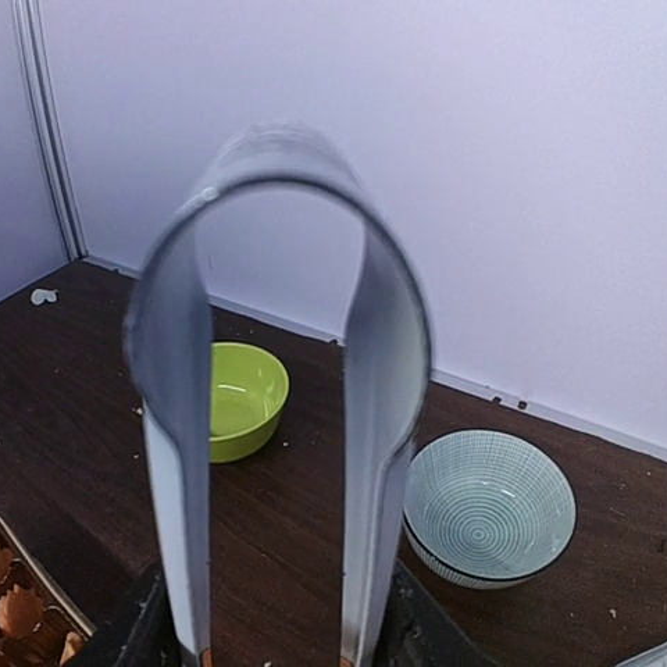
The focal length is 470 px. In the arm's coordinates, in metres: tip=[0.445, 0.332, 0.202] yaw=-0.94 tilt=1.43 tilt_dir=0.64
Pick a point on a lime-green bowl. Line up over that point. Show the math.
Lime-green bowl: at (250, 381)
Where the gripper would land: below the image
Gap right in the image ≈ -0.028 m
Gap up in the image ≈ 0.265 m
Image right, in the arm's axes = (cos(yaw), sin(yaw)) = (cos(-0.94), sin(-0.94)) = (0.590, -0.808)
Image up, in the arm's axes = (-sin(yaw), cos(yaw)) = (0.808, 0.590)
Move = gap right · image right + gap up · image up = -0.028 · (0.590, -0.808) + 0.265 · (0.808, 0.590) = (0.198, 0.179) m
New position = tip + move = (0.445, 0.332) + (0.198, 0.179) = (0.643, 0.511) m
Length of the move = √(0.198² + 0.179²) = 0.267 m
Lined up to begin with (within 0.02 m)? 0.267 ≥ 0.02, so no
